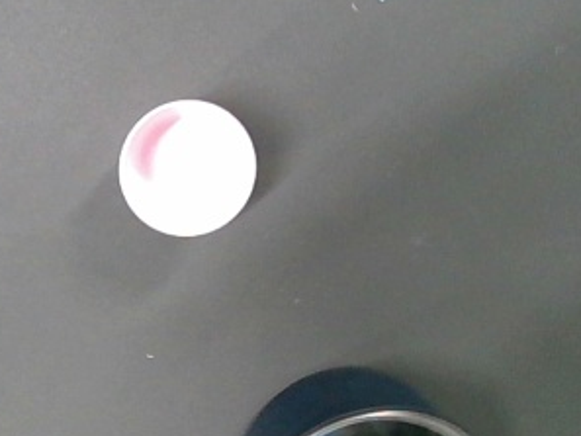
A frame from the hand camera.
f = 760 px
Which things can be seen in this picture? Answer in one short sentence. A round white object with a pink patch and part of a dark blue round object with a metallic rim, on a grey surface.
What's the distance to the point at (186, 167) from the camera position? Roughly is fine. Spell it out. Four hundred twenty-nine millimetres.
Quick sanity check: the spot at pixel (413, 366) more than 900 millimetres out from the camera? No.
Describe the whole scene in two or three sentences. A plain grey surface is seen from above, with a few tiny pale specks on it. A bright white round object with a pinkish patch sits toward the upper left. At the bottom edge, a dark blue rounded object with a shiny metallic rim is partly cut off.
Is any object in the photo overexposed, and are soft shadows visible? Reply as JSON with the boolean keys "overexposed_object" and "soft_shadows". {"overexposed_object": true, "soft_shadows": true}
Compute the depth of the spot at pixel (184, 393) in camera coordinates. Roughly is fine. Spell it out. Five hundred thirty-one millimetres.
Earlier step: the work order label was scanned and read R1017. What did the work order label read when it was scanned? R1017
